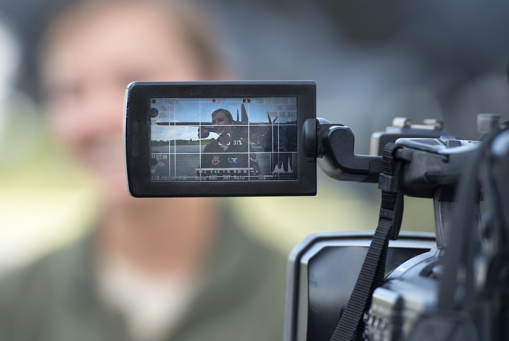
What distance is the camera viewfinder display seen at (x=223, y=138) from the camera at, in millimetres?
314mm.

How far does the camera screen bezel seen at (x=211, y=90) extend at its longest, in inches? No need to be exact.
4in.

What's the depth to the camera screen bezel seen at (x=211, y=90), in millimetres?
306mm.

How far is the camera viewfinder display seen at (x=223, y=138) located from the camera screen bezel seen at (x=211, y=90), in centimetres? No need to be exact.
3cm.

